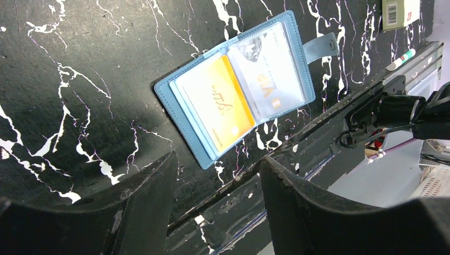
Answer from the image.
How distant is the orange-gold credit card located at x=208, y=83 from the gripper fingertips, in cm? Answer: 9.3 cm
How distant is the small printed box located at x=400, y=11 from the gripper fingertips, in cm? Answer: 40.9 cm
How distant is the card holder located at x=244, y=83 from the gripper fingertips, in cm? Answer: 11.5 cm
